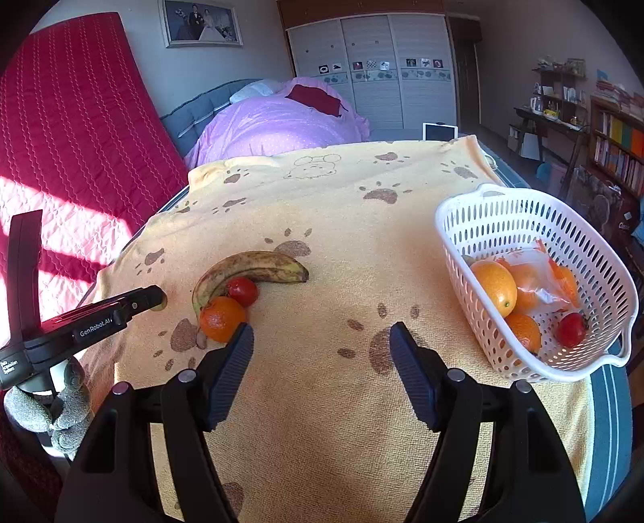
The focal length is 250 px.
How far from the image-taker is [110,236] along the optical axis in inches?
28.06

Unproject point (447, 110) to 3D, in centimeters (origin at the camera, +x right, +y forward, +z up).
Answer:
(185.6, 270.7, 221.8)

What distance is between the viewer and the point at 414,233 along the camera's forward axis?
0.255 metres

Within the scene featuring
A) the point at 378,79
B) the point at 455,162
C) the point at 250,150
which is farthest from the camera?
the point at 378,79

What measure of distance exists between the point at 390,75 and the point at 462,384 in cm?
386.9

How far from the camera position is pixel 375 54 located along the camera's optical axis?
8.144ft

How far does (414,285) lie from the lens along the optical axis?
0.207 metres

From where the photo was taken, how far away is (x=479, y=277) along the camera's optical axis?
0.131 m

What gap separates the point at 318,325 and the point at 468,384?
141 millimetres

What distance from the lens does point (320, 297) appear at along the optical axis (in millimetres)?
219

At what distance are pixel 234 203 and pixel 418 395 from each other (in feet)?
1.254

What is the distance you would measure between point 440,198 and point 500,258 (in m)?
0.160

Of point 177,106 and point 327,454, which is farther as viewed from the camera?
point 177,106

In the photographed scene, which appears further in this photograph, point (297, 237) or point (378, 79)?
point (378, 79)

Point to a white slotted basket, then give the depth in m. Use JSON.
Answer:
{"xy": [475, 226], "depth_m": 0.183}

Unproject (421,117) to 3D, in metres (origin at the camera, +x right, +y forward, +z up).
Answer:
(1.494, 2.926, 2.128)

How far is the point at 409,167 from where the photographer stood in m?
0.367

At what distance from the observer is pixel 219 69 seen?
1565 millimetres
